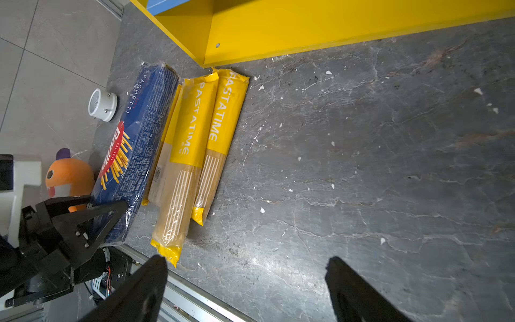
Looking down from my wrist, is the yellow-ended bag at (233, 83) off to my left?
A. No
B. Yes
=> B
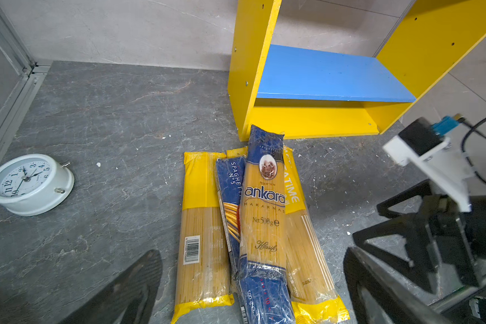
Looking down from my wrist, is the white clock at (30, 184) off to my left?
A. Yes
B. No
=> A
